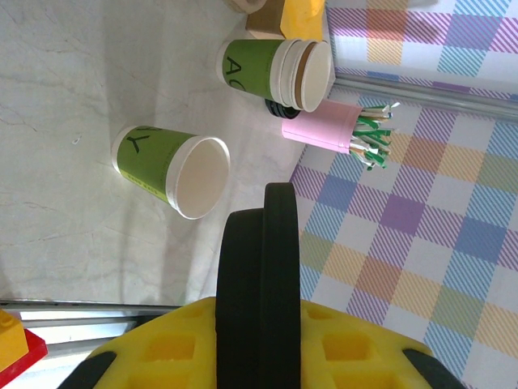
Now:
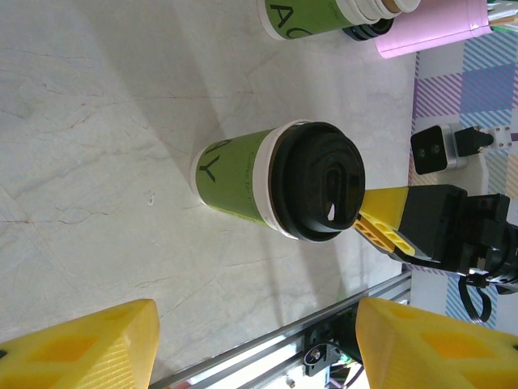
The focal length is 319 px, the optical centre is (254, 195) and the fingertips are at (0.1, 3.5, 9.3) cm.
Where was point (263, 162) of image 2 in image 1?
[183, 154]
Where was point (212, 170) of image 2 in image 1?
[139, 143]
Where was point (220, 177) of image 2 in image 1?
[144, 150]
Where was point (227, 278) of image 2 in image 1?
[101, 237]
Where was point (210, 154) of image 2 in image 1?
[141, 131]
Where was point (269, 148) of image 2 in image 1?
[192, 146]
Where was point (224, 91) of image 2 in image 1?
[169, 94]
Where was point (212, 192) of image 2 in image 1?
[131, 159]
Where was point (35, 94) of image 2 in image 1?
[34, 11]
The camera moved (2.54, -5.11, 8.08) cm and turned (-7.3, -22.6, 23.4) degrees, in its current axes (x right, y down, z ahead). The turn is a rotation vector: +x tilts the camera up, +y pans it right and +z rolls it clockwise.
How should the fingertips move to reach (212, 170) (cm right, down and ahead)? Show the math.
In image 1: (139, 143)
Lens distortion: small
Corrected for the turn = (139, 143) rotated by (7.3, 22.6, -23.4) degrees = (247, 129)
Shift in y = 129 - 170 = -41 px
Pixels from centre = 129 - 195 = -66 px
Depth = (focal length * move down - pixels from centre * move ahead) / shift = (319 * (-5.11) - (-66) * 8.08) / (-41) = (-1630.09 - (-533.28)) / (-41) = -1096.81 / (-41) = 26.8 cm
Right of the camera = (x - centre x) * depth / focal length = (212 - 254) * 26.8 / 319 = -3.5 cm
Down from the camera = (y - centre y) * depth / focal length = (170 - 195) * 26.8 / 319 = -2.1 cm
Offset = (right, down, depth) - fingertips = (-3.5, -2.1, 26.8) - (0.1, 3.5, 9.3) = (-3.6, -5.6, 17.5) cm
Is that point where the fingertips would close? no
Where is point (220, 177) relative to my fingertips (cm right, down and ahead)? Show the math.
In image 1: (144, 150)
Lens distortion: small
Corrected for the turn = (144, 150) rotated by (7.3, 22.6, -23.4) degrees = (254, 133)
Shift in y = 133 - 177 = -44 px
Pixels from centre = 133 - 195 = -62 px
Depth = (focal length * move down - pixels from centre * move ahead) / shift = (319 * (-5.11) - (-62) * 8.08) / (-44) = (-1630.09 - (-500.96)) / (-44) = -1129.13 / (-44) = 25.7 cm
Right of the camera = (x - centre x) * depth / focal length = (220 - 254) * 25.7 / 319 = -2.7 cm
Down from the camera = (y - centre y) * depth / focal length = (177 - 195) * 25.7 / 319 = -1.5 cm
Offset = (right, down, depth) - fingertips = (-2.7, -1.5, 25.7) - (0.1, 3.5, 9.3) = (-2.8, -5.0, 16.4) cm
Is that point where the fingertips would close? no
